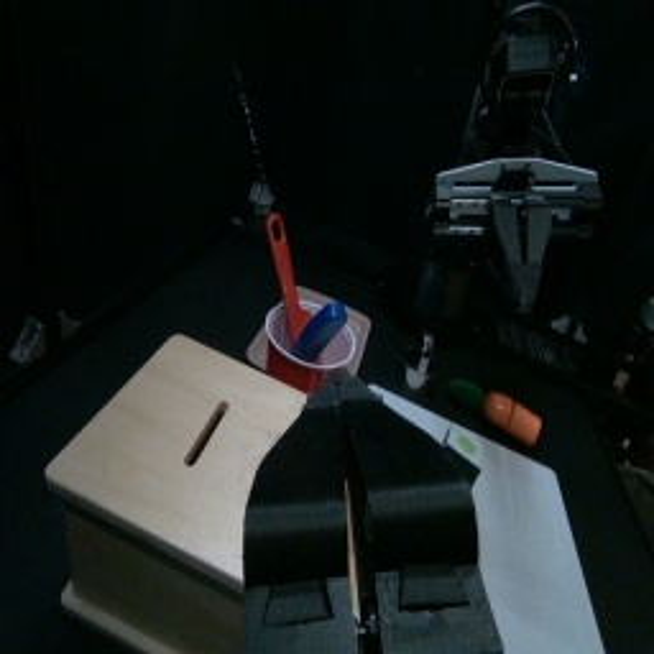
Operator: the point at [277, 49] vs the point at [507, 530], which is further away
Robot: point at [277, 49]
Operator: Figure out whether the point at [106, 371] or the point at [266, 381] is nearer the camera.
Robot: point at [266, 381]
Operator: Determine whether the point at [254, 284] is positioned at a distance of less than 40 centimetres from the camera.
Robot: No.
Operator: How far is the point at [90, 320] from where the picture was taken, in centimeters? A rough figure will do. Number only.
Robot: 43
